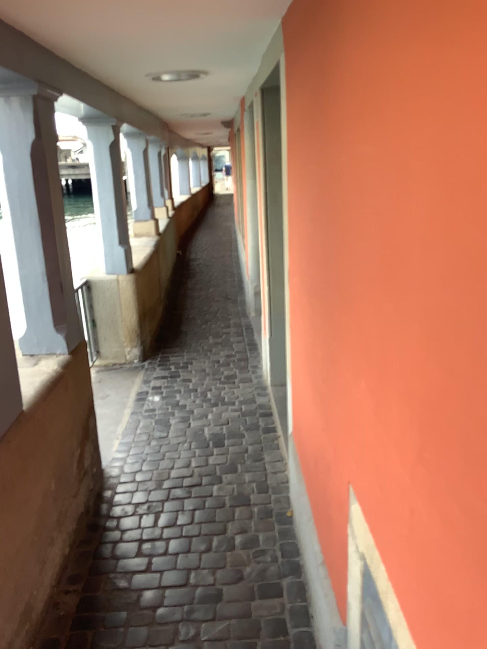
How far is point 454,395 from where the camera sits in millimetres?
623

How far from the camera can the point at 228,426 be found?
10.9 feet

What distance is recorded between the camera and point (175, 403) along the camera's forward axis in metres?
3.68

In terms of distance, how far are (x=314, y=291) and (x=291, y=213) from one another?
1.65ft

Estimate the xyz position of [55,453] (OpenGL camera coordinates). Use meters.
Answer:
(-0.76, -0.56, -2.18)

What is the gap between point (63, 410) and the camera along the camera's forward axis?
2.32 metres

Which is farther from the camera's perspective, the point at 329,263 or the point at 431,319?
the point at 329,263

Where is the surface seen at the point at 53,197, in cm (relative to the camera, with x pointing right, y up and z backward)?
(-84, 53, -237)

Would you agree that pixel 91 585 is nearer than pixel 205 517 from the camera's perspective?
Yes

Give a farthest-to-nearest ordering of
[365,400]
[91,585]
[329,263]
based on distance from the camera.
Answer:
[91,585], [329,263], [365,400]

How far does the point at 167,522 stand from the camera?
2.42 metres

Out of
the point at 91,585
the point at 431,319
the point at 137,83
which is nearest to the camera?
the point at 431,319

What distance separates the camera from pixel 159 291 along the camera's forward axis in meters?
4.98

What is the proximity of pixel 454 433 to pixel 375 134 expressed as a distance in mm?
520

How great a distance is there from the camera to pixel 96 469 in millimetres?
2857

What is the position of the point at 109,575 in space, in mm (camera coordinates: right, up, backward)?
(-530, -1027, -2117)

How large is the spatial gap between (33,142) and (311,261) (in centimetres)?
138

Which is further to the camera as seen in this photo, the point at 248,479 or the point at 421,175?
the point at 248,479

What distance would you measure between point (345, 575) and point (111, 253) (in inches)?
130

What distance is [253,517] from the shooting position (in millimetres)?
2430

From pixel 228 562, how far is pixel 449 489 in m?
1.71

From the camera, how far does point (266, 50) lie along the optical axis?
2412mm

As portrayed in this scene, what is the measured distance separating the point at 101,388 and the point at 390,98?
357 centimetres
